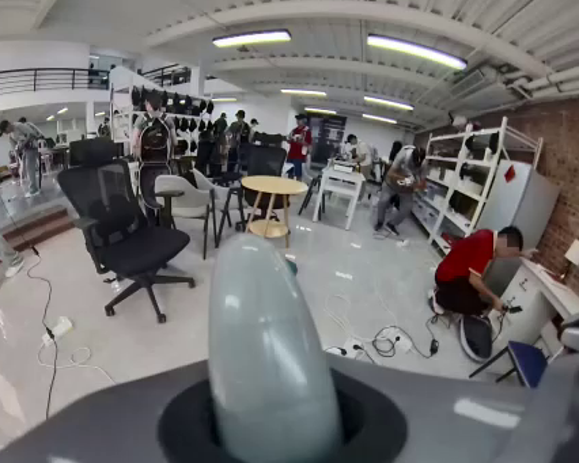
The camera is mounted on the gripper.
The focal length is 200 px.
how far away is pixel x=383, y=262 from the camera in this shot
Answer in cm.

Somewhere near 231 cm.

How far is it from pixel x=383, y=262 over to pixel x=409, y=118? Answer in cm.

~597 cm

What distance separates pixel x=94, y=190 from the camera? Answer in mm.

Depth: 978 mm.

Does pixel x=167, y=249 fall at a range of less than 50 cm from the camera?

No.

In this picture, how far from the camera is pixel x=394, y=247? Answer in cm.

Maybe 274 cm.

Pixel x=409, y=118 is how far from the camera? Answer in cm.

578 cm, roughly.

